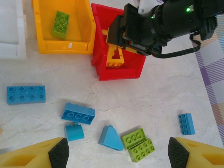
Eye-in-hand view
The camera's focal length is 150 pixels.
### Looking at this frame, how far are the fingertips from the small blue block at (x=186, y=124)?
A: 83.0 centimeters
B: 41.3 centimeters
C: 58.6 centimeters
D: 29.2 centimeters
B

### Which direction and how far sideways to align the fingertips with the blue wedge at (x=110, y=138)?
1.4 centimeters to the left

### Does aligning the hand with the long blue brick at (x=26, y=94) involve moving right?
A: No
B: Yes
A

